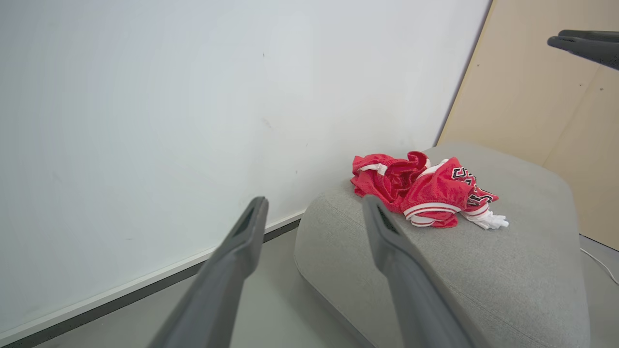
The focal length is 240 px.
1. please estimate depth for the spot at pixel [409, 81]
1.025 metres
2. Tell me the distance from the camera to the spot at pixel [532, 64].
1.081 metres
3. Where along the depth axis is the spot at pixel [191, 189], counting from the camera?
0.577 metres
